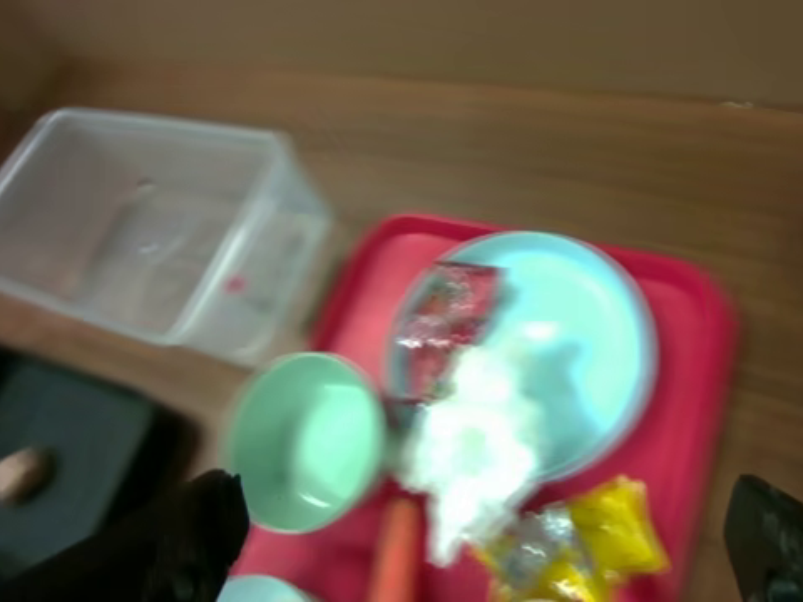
Turning the image 90 degrees counterclockwise, in which half would the yellow snack wrapper at pixel <583, 544> land, top or bottom?
(A) bottom
(B) top

B

If the goal is to get the yellow snack wrapper at pixel <583, 544> nearer the photo's vertical midline, should I tap its left or right side?
(A) left
(B) right

B

